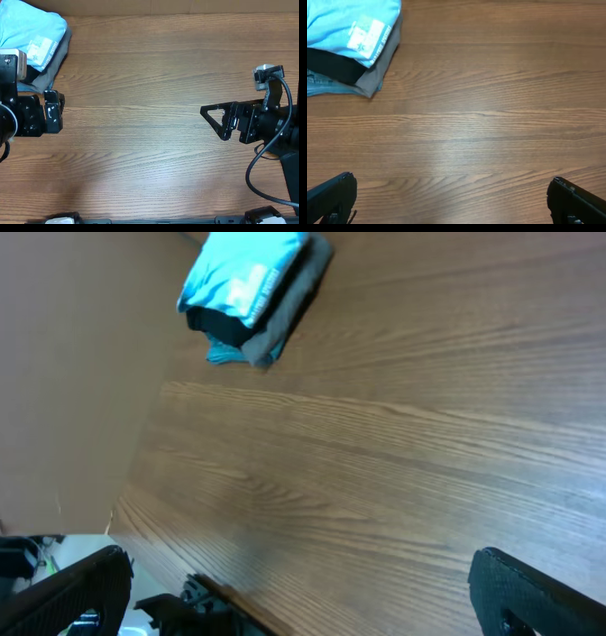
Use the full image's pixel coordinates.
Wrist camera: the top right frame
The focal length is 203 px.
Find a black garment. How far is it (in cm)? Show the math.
Pixel: (316, 59)
Endpoints: (316, 72), (322, 50)
Size in pixels = sqrt((322 - 316)^2 + (72 - 50)^2) = 23 px
Physical size ≈ 4.8 cm
Depth = focal length * physical size / size in pixels = 203 * 4.8 / 23 = 42.4 cm
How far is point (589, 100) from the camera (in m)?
0.592
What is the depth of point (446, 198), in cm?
47.9
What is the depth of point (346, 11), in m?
0.425
